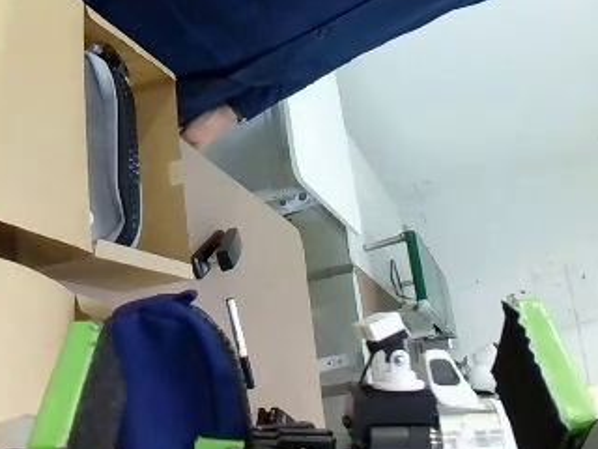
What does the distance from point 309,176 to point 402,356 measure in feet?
3.566

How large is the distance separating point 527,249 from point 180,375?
3.409 meters

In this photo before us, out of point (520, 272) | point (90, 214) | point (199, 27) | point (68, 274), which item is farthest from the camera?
point (520, 272)

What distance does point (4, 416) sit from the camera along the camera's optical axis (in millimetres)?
382

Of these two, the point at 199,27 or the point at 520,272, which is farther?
the point at 520,272

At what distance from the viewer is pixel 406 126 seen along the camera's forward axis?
360.6 cm

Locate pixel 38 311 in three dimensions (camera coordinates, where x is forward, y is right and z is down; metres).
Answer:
(0.447, -0.180, 0.063)

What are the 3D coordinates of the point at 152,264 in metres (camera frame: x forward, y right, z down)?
(0.624, -0.137, 0.039)

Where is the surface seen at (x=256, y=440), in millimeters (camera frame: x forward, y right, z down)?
(487, -30, 161)

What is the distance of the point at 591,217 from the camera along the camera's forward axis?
11.784ft

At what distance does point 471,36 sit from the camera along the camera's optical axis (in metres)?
3.081

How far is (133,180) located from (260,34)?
351mm

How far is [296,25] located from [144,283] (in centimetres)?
40.3

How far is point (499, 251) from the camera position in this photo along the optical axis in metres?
3.669

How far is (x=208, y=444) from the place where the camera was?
0.495 meters

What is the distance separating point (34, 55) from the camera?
0.502 metres

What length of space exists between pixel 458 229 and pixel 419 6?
302.6cm

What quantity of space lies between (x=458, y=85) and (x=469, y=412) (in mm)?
3036

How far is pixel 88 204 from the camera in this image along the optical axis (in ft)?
1.809

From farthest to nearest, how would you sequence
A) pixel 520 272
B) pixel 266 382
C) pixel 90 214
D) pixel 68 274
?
pixel 520 272 > pixel 266 382 > pixel 68 274 > pixel 90 214

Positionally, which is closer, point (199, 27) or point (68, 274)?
point (68, 274)

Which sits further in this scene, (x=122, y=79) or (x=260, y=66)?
(x=260, y=66)

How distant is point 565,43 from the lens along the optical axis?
10.240 feet
